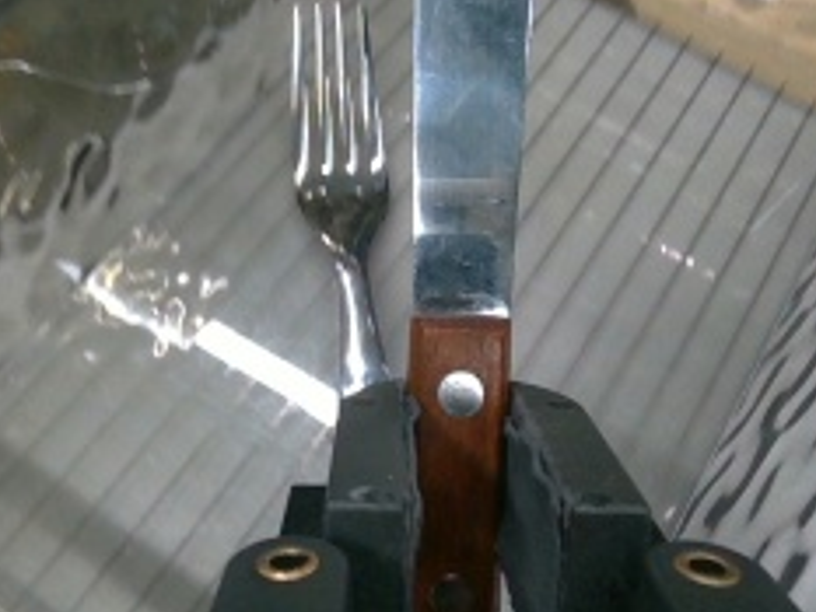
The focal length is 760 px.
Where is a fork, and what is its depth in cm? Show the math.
Position in the image: (334, 96)
Opposite edges: (299, 200), (387, 196)
Size in pixels = sqrt((387 - 299)^2 + (200 - 196)^2) = 88 px
Actual size: about 2.3 cm
Distance from the camera = focal length * actual size / size in pixels = 760 * 2.3 / 88 = 19.9 cm
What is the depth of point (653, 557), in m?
0.067
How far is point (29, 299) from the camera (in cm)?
17.3
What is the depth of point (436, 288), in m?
0.083
